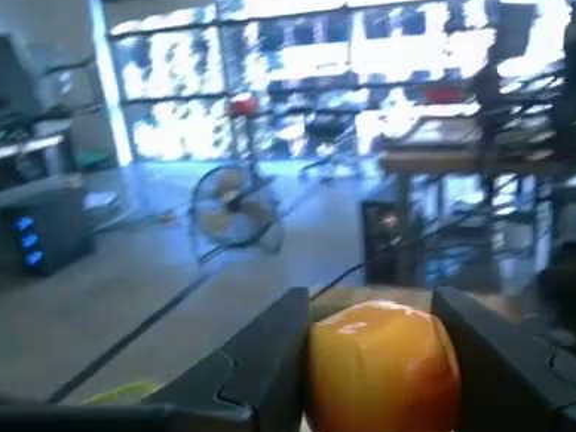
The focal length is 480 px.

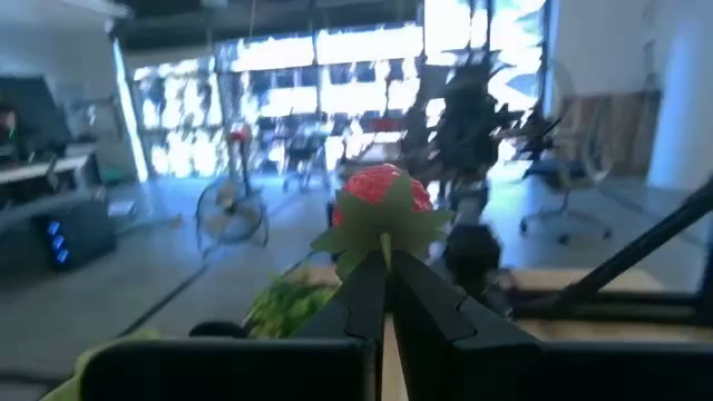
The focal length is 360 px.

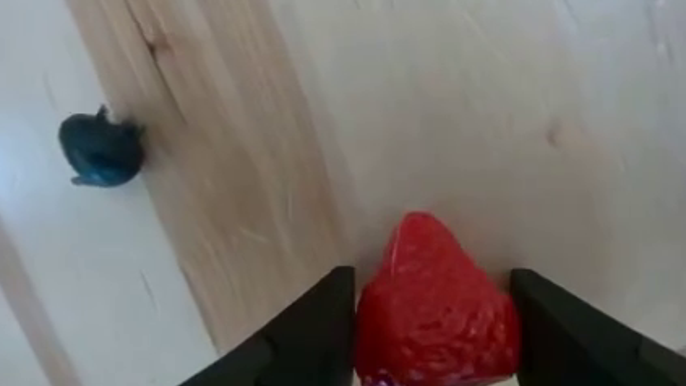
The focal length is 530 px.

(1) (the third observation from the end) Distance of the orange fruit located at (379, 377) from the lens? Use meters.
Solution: 0.08 m
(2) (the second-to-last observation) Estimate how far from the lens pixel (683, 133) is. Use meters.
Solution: 3.39 m
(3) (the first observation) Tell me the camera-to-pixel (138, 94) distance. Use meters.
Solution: 5.22 m
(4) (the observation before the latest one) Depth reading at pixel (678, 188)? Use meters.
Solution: 3.48 m
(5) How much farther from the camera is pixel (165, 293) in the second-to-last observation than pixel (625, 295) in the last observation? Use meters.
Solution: 2.31 m
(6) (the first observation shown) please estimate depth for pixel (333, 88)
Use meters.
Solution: 4.43 m
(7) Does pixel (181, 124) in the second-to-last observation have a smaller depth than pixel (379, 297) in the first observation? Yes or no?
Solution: No
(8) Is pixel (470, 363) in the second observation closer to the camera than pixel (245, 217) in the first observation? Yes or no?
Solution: Yes
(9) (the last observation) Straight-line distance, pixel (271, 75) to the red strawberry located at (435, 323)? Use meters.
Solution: 0.06 m
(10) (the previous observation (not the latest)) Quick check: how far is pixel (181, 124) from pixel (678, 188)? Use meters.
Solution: 5.65 m
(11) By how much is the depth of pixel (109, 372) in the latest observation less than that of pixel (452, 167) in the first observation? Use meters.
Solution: 1.57 m
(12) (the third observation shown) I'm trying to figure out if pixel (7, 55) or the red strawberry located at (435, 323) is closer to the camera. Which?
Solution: The red strawberry located at (435, 323)
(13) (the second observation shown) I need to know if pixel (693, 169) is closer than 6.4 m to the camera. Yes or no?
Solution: Yes
